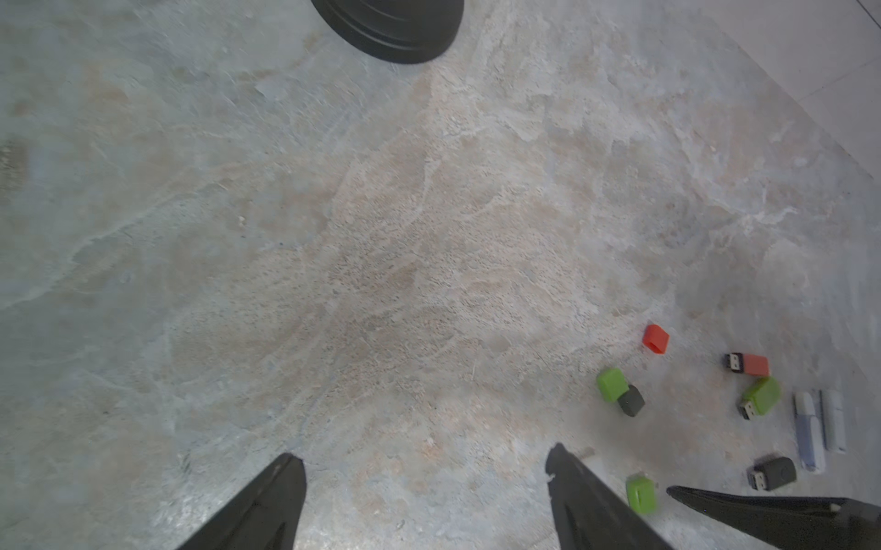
**Question:** how far is the hand from the green drive seen at (760, 398) at the finger tips
**Answer:** 13.3in

**Question:** How far is the red drive seen at (748, 364) in front of your fingers, counting only the gripper's forward direction?
**Answer:** 6.0in

**Question:** What's the camera depth reading for the black drive seen at (772, 473)?
**Answer:** 10.2in

**Question:** Which way should you move, and how far in each direction, so you point directly at the black drive seen at (772, 473)?
**Answer:** 11.4in right, 6.2in down

**Question:** By how much, and which way, is the red drive seen at (748, 364) off to the side of the gripper?
**Answer:** 11.2in right

